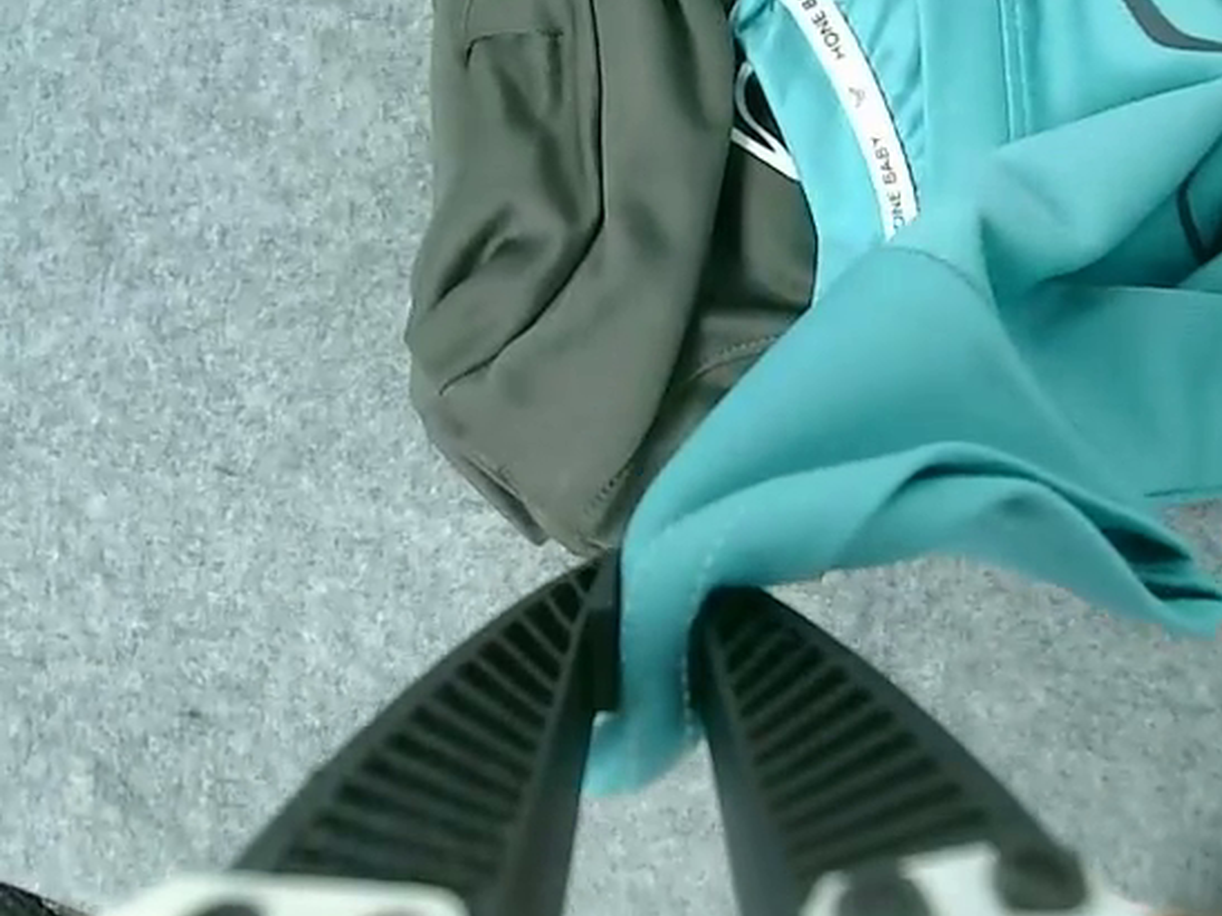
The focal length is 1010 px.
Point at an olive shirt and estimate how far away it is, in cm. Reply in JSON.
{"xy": [581, 229], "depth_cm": 25.4}
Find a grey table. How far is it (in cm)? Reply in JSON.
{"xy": [202, 427], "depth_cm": 33.8}
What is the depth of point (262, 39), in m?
0.33
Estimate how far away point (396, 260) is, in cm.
31.7
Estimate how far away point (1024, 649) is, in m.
0.26
